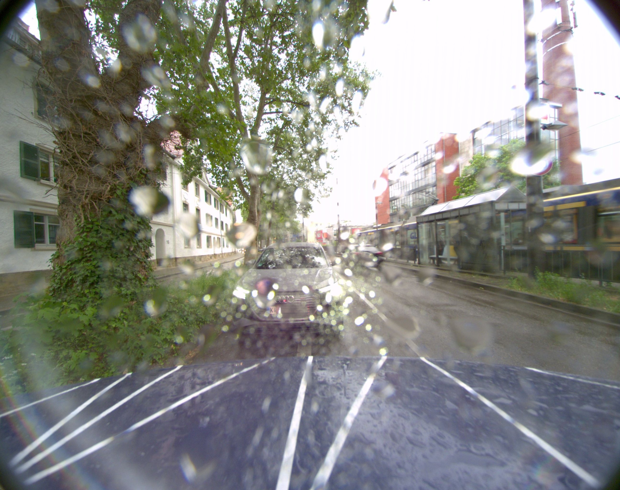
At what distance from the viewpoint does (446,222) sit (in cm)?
1183

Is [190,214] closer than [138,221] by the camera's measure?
No

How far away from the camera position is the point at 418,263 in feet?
38.4

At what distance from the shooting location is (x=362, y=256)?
10.3m

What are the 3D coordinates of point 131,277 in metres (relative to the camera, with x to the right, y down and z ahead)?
(-2.68, 0.44, 3.25)

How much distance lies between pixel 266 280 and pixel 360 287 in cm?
524

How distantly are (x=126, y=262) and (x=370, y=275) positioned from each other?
9.81m

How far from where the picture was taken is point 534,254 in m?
8.65

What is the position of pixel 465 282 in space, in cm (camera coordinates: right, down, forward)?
(551, 124, 779)

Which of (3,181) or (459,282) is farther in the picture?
(3,181)

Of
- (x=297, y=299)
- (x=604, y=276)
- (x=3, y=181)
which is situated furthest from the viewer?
(x=3, y=181)

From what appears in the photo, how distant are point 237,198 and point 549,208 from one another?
19.4m

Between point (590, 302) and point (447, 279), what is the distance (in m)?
3.93

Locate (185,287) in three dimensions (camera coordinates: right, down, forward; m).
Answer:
(-4.24, 1.35, 7.31)

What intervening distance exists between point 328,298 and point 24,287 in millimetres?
13385

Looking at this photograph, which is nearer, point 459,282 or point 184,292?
point 184,292

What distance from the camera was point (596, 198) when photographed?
6.99m

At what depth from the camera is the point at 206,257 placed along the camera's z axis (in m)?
27.3

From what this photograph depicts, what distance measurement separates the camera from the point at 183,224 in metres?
21.4

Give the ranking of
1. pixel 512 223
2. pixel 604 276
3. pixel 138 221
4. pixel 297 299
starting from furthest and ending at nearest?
pixel 512 223 > pixel 604 276 > pixel 138 221 > pixel 297 299

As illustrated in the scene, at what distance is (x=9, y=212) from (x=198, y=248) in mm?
16598

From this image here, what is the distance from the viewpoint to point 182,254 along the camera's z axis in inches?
832

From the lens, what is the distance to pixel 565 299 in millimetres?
4716
